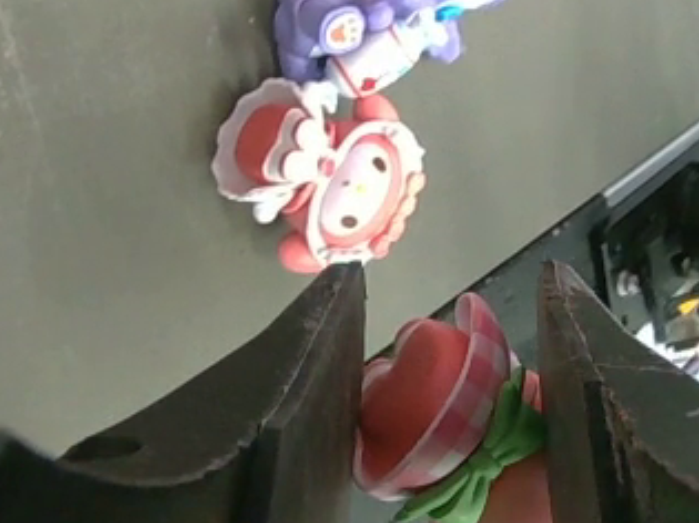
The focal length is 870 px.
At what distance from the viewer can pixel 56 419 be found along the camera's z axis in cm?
24.5

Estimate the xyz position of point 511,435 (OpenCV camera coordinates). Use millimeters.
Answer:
(25, 26, 132)

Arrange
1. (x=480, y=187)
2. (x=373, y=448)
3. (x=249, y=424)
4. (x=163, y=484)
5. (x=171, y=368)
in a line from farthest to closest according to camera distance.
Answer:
(x=480, y=187) > (x=171, y=368) > (x=373, y=448) > (x=249, y=424) > (x=163, y=484)

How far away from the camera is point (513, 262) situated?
388 mm

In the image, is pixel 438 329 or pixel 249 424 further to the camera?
pixel 438 329

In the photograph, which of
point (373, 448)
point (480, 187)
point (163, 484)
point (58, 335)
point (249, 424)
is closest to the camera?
point (163, 484)

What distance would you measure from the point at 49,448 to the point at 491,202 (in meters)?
0.203

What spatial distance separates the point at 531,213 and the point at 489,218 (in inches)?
1.29

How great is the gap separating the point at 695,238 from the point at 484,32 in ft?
0.648

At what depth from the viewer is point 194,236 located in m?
0.267

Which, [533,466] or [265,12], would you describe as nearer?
[533,466]

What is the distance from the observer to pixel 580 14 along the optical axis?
0.404 m

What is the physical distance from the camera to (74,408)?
248mm

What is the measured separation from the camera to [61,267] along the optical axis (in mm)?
238

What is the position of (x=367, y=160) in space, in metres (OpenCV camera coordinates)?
(0.006, -0.031, 0.261)

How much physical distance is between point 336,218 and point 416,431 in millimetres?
138

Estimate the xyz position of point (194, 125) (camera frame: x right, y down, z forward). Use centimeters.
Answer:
(-4.6, -4.1, 26.0)

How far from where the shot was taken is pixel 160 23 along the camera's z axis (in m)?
0.247

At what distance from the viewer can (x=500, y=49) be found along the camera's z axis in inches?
14.22

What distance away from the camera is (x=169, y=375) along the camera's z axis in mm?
268

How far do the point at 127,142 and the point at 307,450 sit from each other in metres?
0.167

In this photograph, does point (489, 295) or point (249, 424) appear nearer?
point (249, 424)

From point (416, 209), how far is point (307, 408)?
0.798 ft
